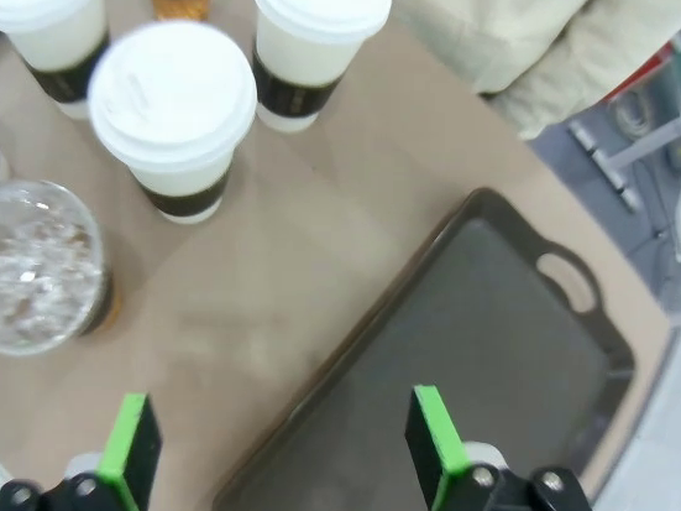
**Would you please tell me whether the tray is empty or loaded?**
Empty.

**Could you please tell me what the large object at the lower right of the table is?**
It is a dark rectangular tray with a cut-out handle.

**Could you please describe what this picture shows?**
A gripper with green-edged fingers is above a tan table holding a dark tray, several lidded white cups and a clear cup of ice, with a person in light clothing at the table's edge.

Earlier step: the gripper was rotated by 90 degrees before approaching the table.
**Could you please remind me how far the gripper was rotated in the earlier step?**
The gripper was rotated by 90 degrees.

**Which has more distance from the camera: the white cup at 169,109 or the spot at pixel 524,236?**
spot at pixel 524,236

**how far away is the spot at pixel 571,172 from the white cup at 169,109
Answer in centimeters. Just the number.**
191.2

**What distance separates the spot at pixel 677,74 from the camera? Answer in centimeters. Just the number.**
199.7

